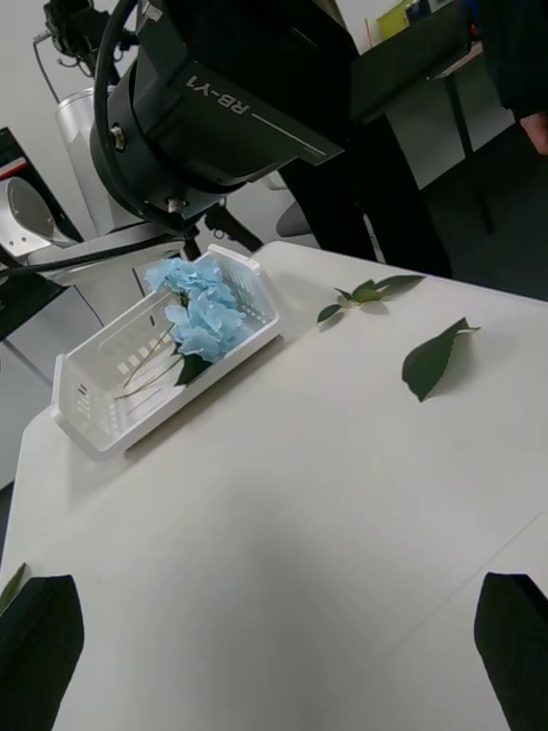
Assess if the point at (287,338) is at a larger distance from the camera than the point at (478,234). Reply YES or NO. NO
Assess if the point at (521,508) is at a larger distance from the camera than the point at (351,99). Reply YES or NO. YES
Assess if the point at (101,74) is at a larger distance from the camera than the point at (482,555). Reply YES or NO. NO
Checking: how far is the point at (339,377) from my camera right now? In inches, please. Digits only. 21.9
